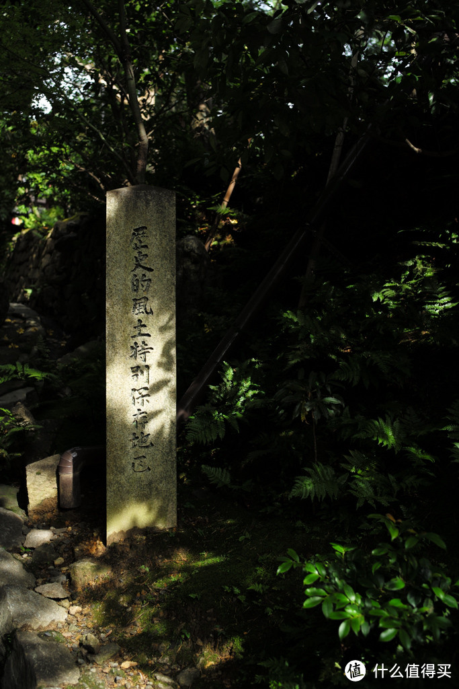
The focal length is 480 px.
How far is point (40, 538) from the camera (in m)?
4.45
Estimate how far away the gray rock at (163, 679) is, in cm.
296.1
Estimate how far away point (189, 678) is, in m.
2.94
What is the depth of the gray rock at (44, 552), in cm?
425.8
